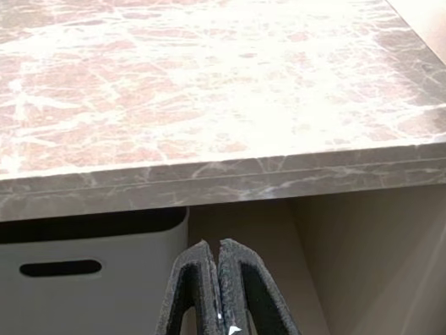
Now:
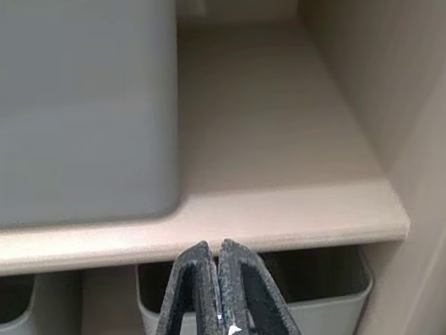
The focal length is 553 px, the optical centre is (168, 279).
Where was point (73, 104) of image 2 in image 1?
out of view
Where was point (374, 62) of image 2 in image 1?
[328, 268]
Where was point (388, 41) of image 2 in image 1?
[335, 263]
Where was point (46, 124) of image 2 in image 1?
out of view
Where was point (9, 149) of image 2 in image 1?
out of view
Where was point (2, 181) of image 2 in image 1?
out of view
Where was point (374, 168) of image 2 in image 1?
out of view
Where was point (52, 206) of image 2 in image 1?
out of view
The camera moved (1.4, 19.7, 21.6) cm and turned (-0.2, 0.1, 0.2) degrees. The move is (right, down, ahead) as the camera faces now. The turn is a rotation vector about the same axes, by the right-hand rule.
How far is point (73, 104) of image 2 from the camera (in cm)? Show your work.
In image 1: out of view, so can't triangulate
Depth: about 41.1 cm
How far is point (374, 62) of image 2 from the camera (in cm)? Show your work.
In image 1: (328, 268)
Lens distortion: small
With the camera's turn undone = (328, 268) rotated by (0.2, -0.1, -0.2) degrees = (327, 266)
Shift in y = 266 - 62 = 204 px
Pixels from centre = 266 - 279 = -13 px
Depth = (focal length * move down - pixels from centre * move ahead) / shift = (553 * 19.7 - (-13) * 21.6) / 204 = (10894.1 - (-280.8)) / 204 = 11174.9 / 204 = 54.8 cm
